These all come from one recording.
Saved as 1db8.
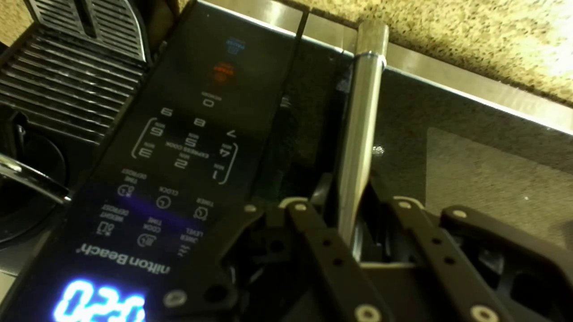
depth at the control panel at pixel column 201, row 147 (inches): 6.9
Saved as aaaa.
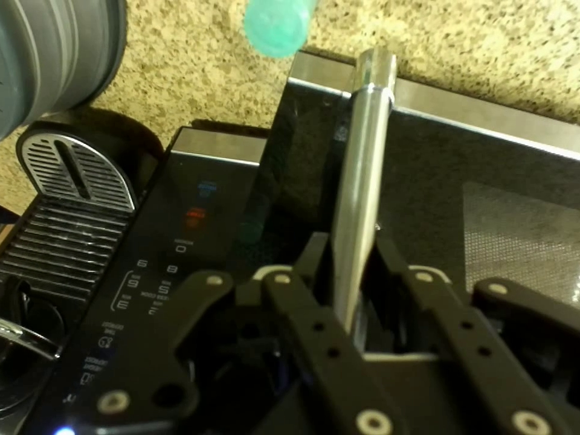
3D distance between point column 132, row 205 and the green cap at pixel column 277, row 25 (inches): 9.7
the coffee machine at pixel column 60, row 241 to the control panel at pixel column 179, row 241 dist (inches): 6.0
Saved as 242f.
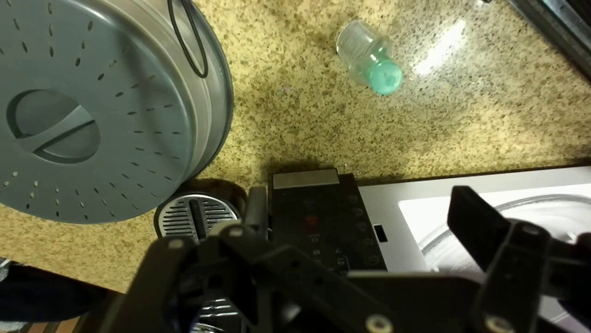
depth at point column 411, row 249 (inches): 12.8
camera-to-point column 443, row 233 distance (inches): 15.9
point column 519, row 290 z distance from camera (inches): 3.2
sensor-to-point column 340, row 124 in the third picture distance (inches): 14.9
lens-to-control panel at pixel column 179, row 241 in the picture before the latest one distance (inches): 10.3
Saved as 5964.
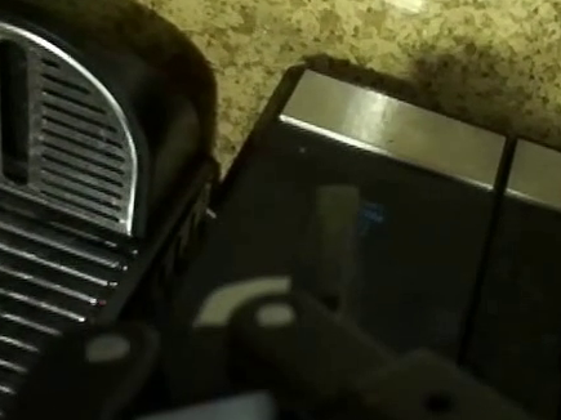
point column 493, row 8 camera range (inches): 11.9
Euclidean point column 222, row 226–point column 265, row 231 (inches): 0.5
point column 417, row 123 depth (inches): 12.0
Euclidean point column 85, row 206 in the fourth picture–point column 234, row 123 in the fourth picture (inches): 2.6
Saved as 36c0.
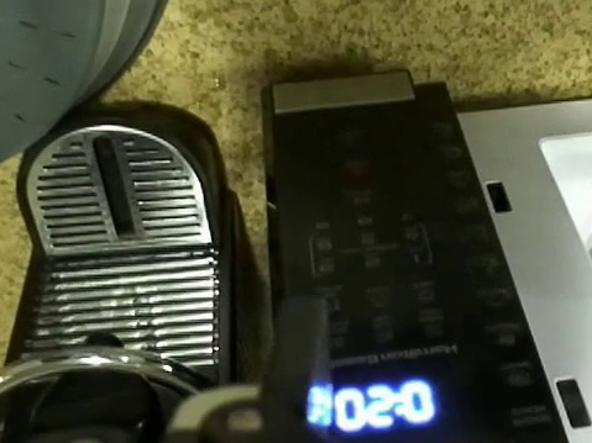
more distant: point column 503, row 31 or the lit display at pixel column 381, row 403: point column 503, row 31
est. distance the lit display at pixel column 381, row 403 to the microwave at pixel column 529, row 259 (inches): 5.0
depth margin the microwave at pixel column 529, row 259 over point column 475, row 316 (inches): 2.5
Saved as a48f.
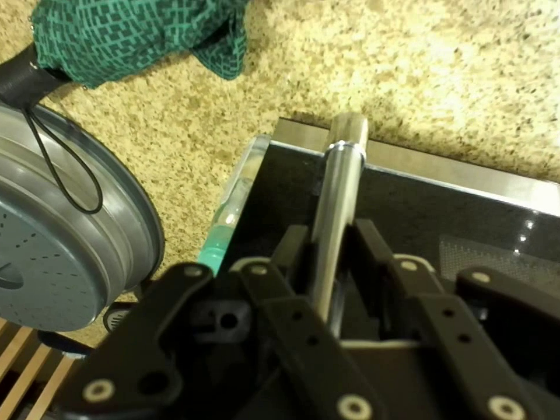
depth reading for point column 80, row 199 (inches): 13.3
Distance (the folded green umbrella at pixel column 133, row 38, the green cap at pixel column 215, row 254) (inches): 4.8
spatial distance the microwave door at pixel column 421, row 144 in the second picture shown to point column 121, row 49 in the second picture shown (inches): 8.5
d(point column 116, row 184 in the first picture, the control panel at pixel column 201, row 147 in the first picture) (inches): 1.7
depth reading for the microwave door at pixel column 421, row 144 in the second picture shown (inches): 8.6
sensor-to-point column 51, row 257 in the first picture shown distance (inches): 5.4
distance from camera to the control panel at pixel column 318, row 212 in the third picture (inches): 12.8
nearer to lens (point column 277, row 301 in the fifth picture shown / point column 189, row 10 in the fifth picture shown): point column 277, row 301 in the fifth picture shown
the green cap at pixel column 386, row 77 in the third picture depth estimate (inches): 9.1
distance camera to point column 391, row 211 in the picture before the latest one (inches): 15.4
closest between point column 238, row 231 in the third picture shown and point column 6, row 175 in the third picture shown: point column 238, row 231 in the third picture shown
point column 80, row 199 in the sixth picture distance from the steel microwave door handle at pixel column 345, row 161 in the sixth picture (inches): 9.6
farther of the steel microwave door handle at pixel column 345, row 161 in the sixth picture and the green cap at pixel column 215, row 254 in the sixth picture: green cap
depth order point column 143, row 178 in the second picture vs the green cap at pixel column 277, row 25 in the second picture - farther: point column 143, row 178 in the second picture
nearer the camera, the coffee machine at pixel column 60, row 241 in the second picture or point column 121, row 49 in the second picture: point column 121, row 49 in the second picture
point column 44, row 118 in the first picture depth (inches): 9.5
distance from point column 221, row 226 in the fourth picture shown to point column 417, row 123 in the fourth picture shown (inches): 3.0
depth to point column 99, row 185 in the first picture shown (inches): 6.1
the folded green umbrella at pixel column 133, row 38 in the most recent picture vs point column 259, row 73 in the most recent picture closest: folded green umbrella at pixel column 133, row 38 in the most recent picture
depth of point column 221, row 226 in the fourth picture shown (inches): 10.6
